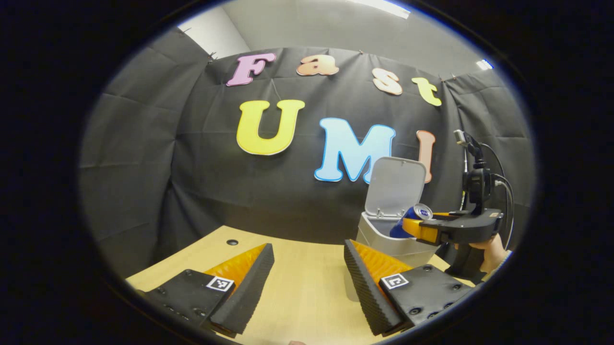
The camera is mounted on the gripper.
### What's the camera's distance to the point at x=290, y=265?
48.2 cm

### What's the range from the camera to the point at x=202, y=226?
70.2 cm

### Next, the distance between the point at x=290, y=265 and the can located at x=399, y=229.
41.9 cm

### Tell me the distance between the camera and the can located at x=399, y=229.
27.4 cm

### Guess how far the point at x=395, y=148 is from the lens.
63.5 cm

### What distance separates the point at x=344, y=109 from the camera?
65.1 cm

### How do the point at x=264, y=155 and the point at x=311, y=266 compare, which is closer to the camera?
The point at x=311, y=266

